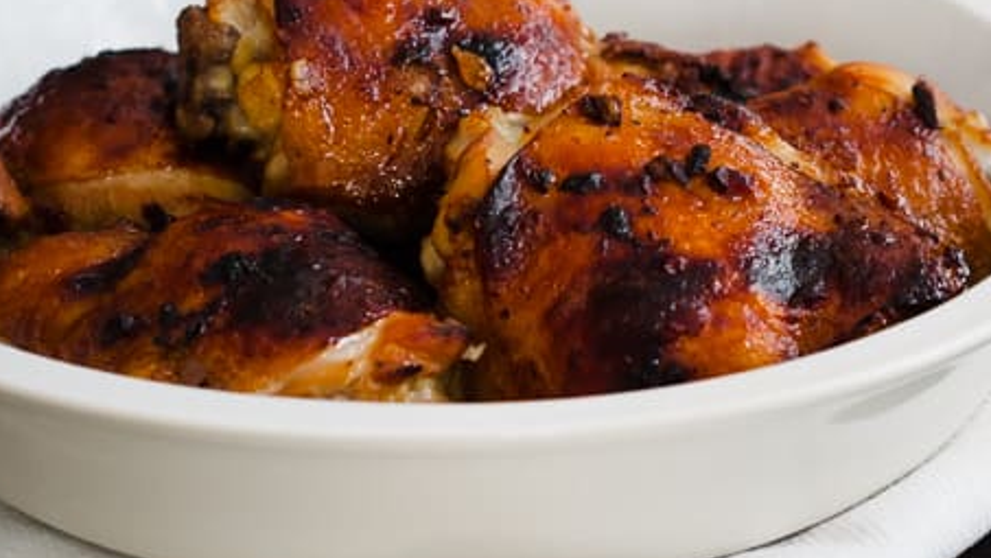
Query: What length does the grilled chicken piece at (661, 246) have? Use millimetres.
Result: 91 mm.
